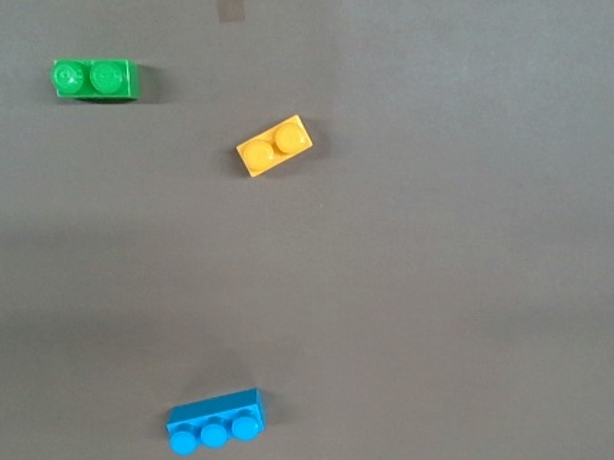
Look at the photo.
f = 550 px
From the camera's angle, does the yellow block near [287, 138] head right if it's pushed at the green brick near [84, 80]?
no
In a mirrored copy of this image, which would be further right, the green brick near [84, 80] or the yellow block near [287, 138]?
the green brick
